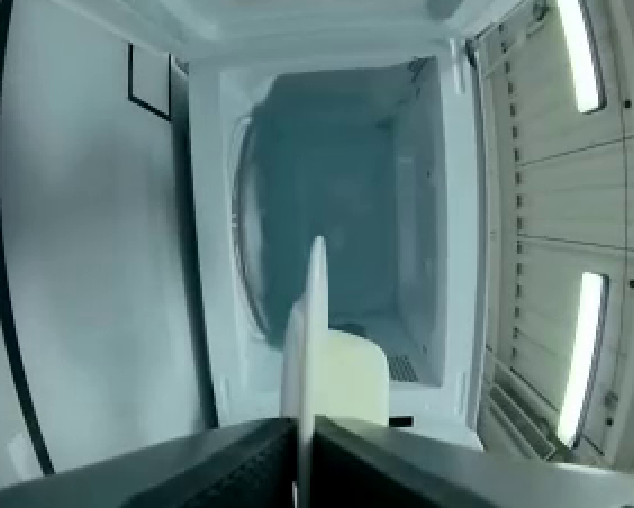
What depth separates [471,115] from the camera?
249 mm

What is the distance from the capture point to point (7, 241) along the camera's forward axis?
11.1 centimetres

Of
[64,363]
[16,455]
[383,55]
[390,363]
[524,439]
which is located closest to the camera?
[16,455]

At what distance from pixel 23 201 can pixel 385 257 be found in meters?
0.469

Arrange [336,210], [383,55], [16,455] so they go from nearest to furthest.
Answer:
[16,455] < [383,55] < [336,210]

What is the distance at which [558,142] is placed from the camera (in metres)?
2.515

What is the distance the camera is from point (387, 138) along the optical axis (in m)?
0.493

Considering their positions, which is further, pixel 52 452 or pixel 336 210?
pixel 336 210

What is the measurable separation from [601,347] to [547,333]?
1138 mm

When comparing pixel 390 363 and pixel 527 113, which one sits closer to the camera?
pixel 390 363

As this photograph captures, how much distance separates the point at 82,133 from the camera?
0.157 meters

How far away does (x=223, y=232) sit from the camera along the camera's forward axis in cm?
26.7

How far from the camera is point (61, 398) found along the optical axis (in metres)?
0.133

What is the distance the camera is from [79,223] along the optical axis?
15.7 cm

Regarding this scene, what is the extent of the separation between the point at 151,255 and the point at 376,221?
1.184 ft

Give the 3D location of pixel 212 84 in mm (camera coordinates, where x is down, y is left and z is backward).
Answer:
(-138, 83, -251)

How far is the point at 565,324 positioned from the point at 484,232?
312.7 cm

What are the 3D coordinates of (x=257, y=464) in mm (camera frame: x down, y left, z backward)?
(57, 15, -82)

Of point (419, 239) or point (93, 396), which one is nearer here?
point (93, 396)

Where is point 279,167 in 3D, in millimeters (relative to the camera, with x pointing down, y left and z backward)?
(-133, 56, -510)

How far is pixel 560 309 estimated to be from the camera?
2.640m

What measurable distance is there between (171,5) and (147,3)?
15 mm

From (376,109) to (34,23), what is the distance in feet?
1.292
